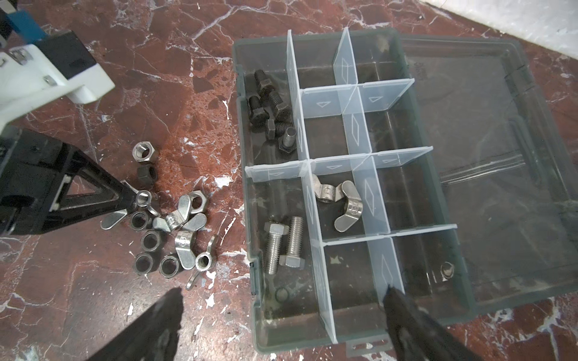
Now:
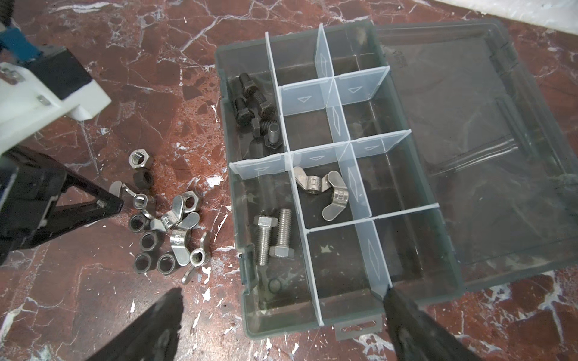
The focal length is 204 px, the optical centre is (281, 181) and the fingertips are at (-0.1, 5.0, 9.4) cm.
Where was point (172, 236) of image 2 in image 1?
[177, 237]
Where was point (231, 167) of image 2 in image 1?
[246, 170]
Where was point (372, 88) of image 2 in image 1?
[392, 99]
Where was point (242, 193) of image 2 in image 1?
[252, 196]
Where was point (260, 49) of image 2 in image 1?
[280, 47]
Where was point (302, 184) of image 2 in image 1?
[316, 192]
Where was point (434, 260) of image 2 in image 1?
[443, 279]
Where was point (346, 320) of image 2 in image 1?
[358, 338]
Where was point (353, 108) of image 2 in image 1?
[369, 117]
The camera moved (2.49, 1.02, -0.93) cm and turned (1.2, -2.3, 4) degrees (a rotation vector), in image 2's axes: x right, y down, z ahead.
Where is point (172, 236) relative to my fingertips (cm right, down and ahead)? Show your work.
In image 1: (177, 237)
Lens distortion: small
With the camera's turn undone = (177, 237) rotated by (-1.2, 2.3, -4) degrees = (191, 247)
Disparity in x = 191 - 172 = 19 px
Pixels from centre = 191 - 281 = -90 px
Depth = (focal length · move right - pixels from centre · move ahead) / disparity = (204 · 2.49 - (-90) · (-0.93)) / 19 = (507.96 - 83.7) / 19 = 424.26 / 19 = 22.3 cm
Right of the camera ≈ -11.9 cm
Down from the camera ≈ 5.6 cm
Offset = (right, down, depth) - fingertips = (-11.9, 5.6, 22.3) - (-0.1, 5.0, 9.4) = (-11.8, 0.6, 12.9) cm
Would closing now pinch that exact spot? no
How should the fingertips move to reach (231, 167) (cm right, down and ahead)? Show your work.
In image 1: (246, 170)
Lens distortion: small
With the camera's turn undone = (246, 170) rotated by (-1.2, 2.3, -4) degrees = (254, 176)
Disparity in x = 254 - 231 = 23 px
Pixels from centre = 254 - 281 = -27 px
Depth = (focal length · move right - pixels from centre · move ahead) / disparity = (204 · 2.49 - (-27) · (-0.93)) / 23 = (507.96 - 25.11) / 23 = 482.85 / 23 = 21.0 cm
Right of the camera = (x - centre x) · depth / focal length = (231 - 281) · 21.0 / 204 = -5.1 cm
Down from the camera = (y - centre y) · depth / focal length = (167 - 181) · 21.0 / 204 = -1.4 cm
Offset = (right, down, depth) - fingertips = (-5.1, -1.4, 21.0) - (-0.1, 5.0, 9.4) = (-5.0, -6.4, 11.6) cm
Would closing now pinch that exact spot? no
